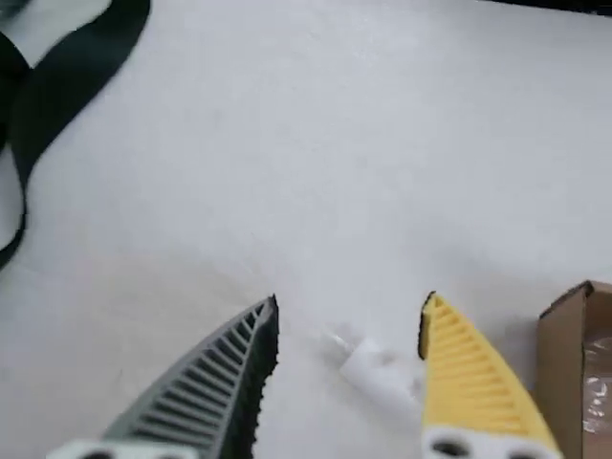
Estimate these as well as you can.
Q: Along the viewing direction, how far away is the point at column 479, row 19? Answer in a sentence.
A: Looking through the camera, the point at column 479, row 19 is about 346 mm away.
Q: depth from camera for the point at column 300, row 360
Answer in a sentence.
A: The point at column 300, row 360 is at a depth of 222 mm.
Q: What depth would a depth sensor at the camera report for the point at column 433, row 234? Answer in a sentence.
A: The photo places the point at column 433, row 234 at a depth of 256 mm.
